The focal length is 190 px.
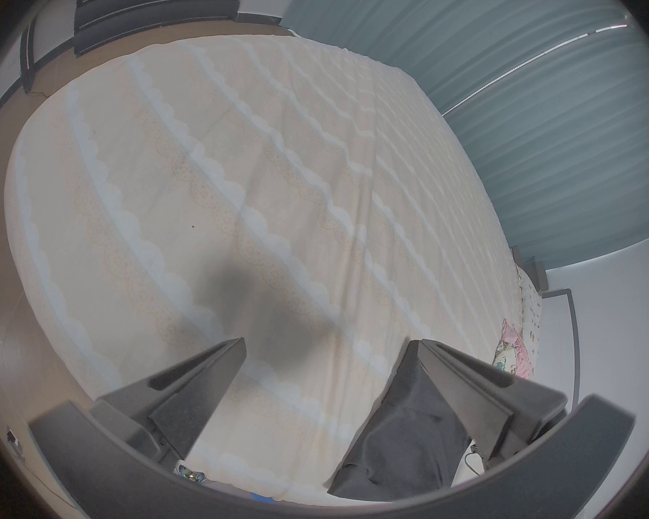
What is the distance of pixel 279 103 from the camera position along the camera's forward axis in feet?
0.588

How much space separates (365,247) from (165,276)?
0.572ft

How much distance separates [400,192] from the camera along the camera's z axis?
0.261 m

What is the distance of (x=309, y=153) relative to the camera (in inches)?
7.24

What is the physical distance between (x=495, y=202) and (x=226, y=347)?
1.815 metres

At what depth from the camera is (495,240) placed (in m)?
0.666

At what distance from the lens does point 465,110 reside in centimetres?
85.3

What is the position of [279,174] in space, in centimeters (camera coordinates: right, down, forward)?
(-4.1, -7.6, 15.9)

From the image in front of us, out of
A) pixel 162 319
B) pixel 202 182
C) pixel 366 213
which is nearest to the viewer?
pixel 162 319

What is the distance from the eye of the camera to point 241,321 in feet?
0.390

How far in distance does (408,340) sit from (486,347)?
1.270 feet

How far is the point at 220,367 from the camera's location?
72mm

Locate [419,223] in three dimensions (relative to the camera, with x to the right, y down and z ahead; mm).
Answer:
(147, -55, 271)

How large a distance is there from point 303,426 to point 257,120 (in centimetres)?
28.2

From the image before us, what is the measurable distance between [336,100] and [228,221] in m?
0.264

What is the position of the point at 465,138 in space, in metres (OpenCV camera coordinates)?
(0.995, -0.849, 0.982)

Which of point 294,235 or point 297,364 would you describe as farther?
point 294,235

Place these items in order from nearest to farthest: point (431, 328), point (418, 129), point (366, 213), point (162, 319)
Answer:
1. point (162, 319)
2. point (366, 213)
3. point (431, 328)
4. point (418, 129)

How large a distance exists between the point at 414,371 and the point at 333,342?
0.104m

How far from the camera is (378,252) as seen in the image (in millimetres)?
204

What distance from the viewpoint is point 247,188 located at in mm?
140

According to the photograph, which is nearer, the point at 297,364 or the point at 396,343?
the point at 297,364

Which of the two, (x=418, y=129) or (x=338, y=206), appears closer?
(x=338, y=206)
